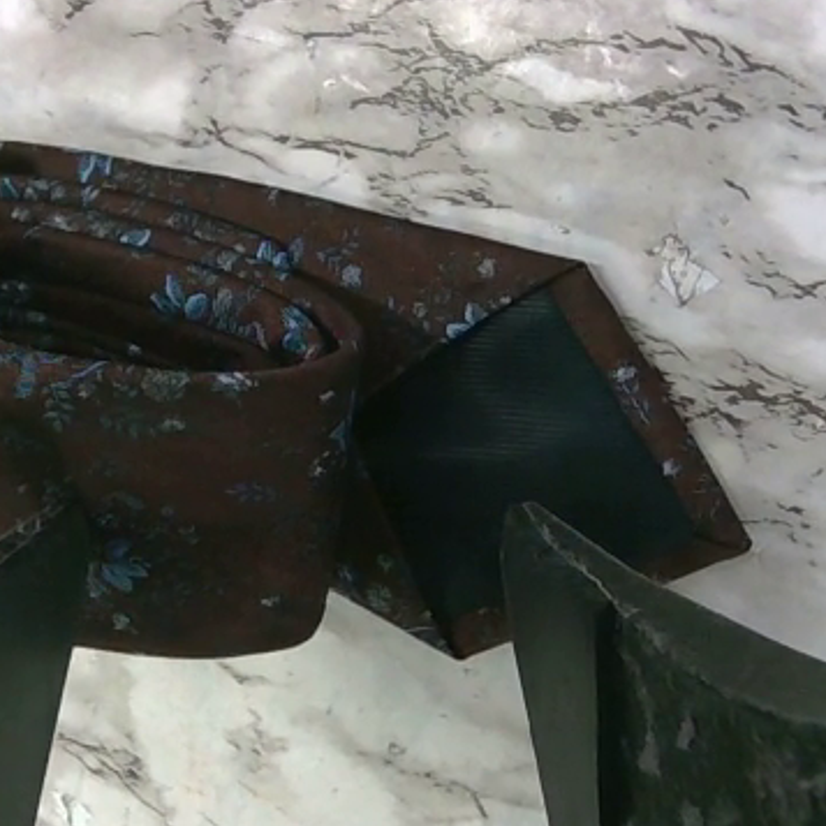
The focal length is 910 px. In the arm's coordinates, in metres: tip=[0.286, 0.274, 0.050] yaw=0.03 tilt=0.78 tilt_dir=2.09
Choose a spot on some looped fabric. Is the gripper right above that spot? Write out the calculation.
Looped fabric: pixel (144, 336)
Going straight down, the gripper lands at: (298, 525)
Gap right in the picture ≈ -0.038 m
Gap up in the picture ≈ 0.028 m
Picture right, in the arm's axes = (cos(yaw), sin(yaw)) = (cos(0.03), sin(0.03)) = (1.000, 0.030)
Picture up, in the arm's axes = (-sin(yaw), cos(yaw)) = (-0.030, 1.000)
Move = gap right × picture right + gap up × picture up = -0.038 × (1.000, 0.030) + 0.028 × (-0.030, 1.000) = (-0.039, 0.027) m
Goal = tip + move = (0.286, 0.274) + (-0.039, 0.027) = (0.247, 0.301) m
Distance to move = √((-0.039)² + 0.027²) = 0.047 m
Lined up (within 0.02 m)? 0.047 ≥ 0.02, so no
